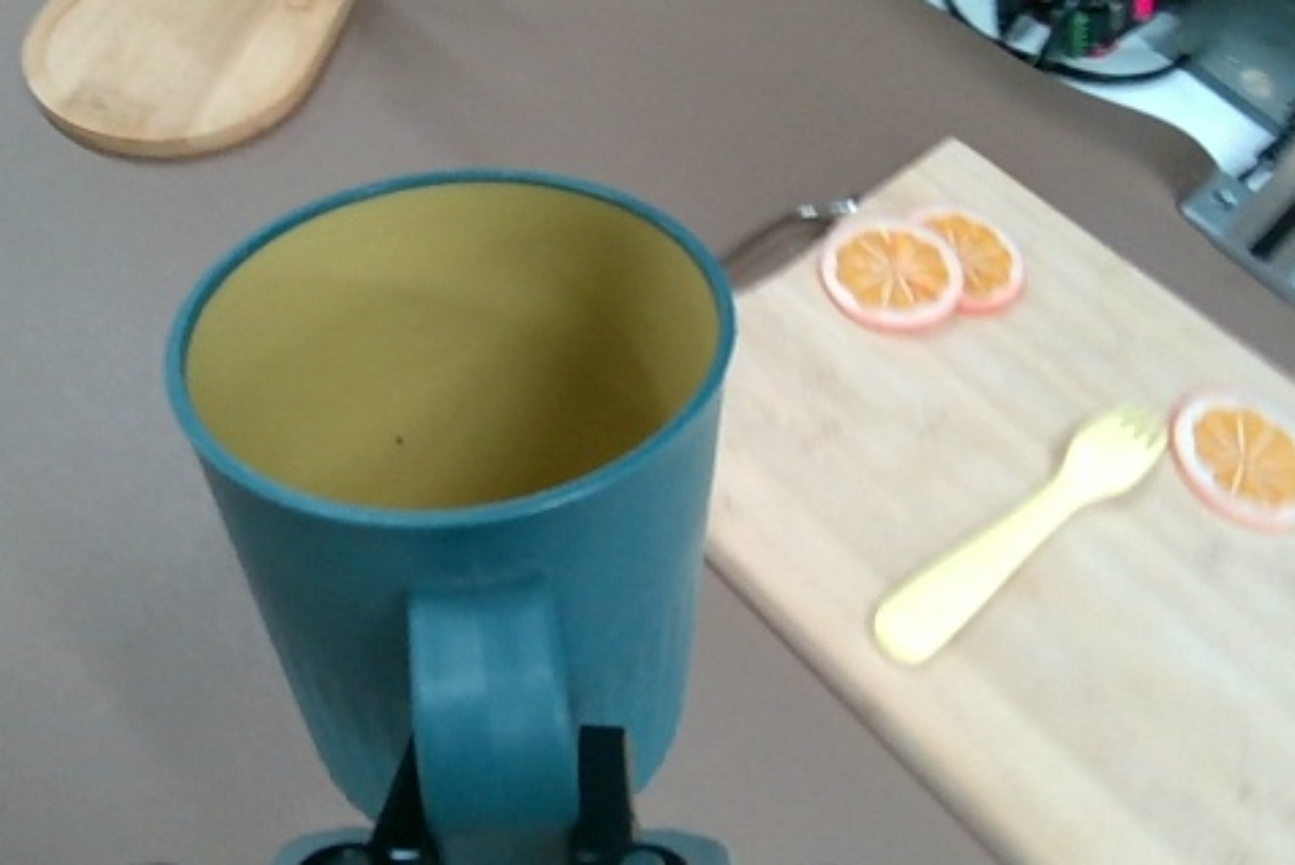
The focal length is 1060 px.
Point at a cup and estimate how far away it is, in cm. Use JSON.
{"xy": [445, 386], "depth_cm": 19.9}
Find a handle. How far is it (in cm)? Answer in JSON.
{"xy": [922, 612], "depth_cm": 36.3}
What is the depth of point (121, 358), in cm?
42.2
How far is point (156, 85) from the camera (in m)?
0.49
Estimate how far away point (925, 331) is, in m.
0.43
